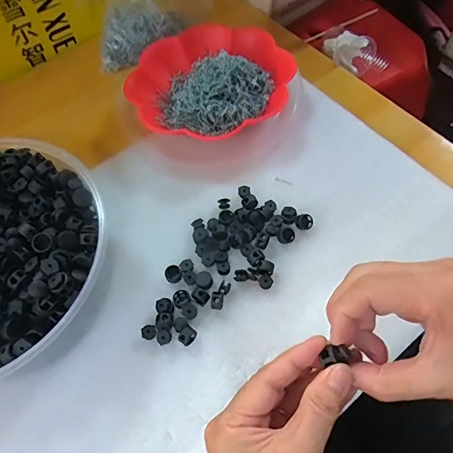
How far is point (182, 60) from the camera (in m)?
0.515
